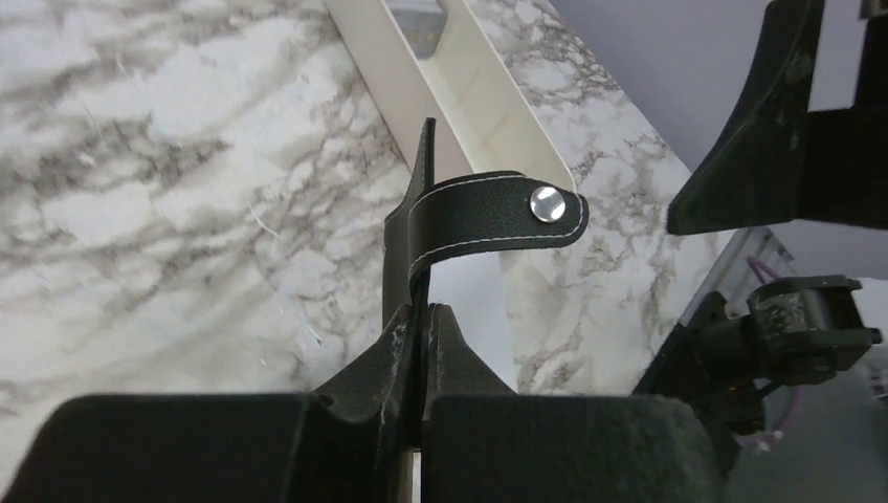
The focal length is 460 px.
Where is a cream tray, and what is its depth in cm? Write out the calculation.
Position in the image: (466, 93)
Edge pixels: (390, 131), (502, 63)
Size in the image = √((502 − 390)² + (131 − 63)²) = 131 px
Actual size ≈ 12.3 cm
Distance from the camera = focal length × actual size / size in the image = 460 × 12.3 / 131 = 43.2 cm
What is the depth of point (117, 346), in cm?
26.4
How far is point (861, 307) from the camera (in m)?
0.373
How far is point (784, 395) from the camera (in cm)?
53.4
